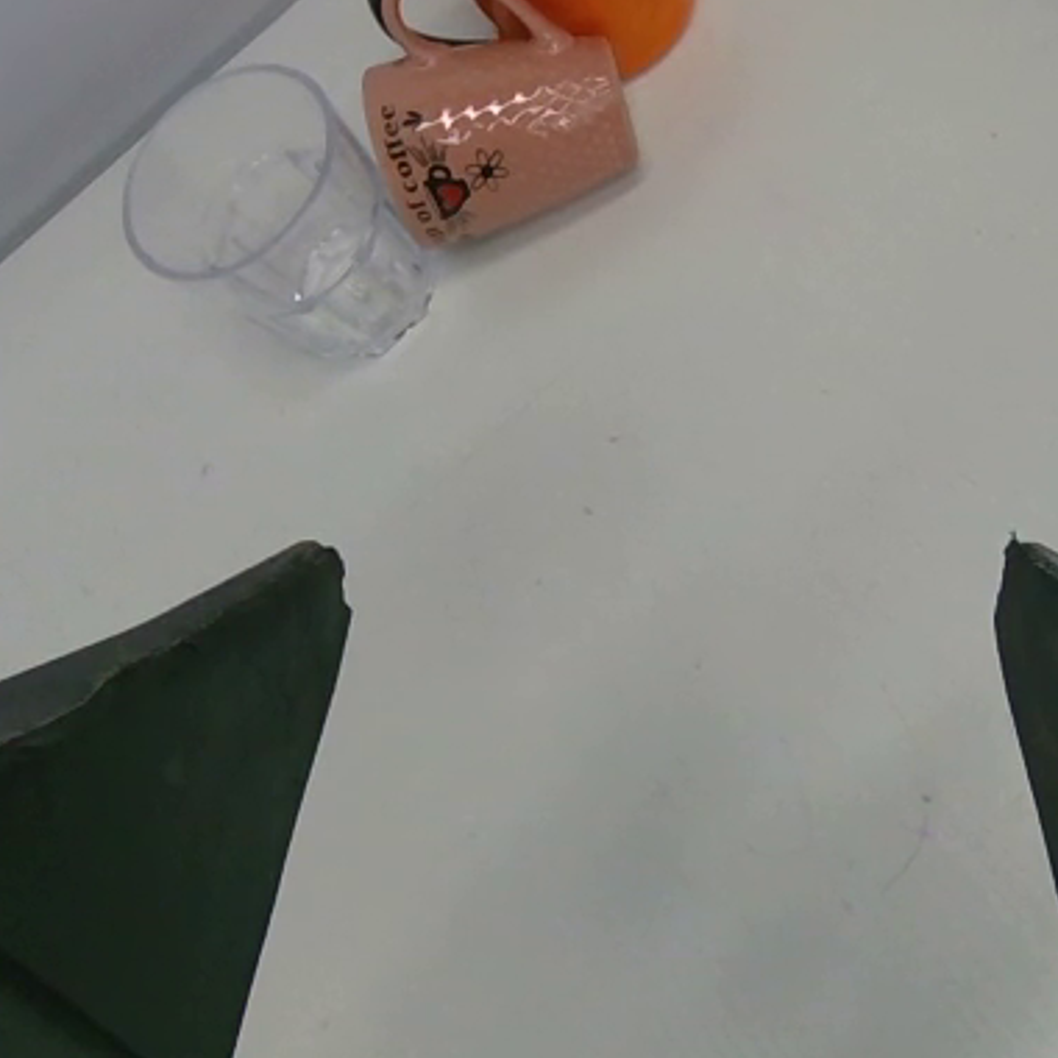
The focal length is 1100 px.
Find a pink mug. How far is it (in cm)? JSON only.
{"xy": [494, 132], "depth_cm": 37.9}
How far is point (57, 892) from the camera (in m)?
0.081
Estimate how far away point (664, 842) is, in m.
0.336
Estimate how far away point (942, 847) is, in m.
0.313
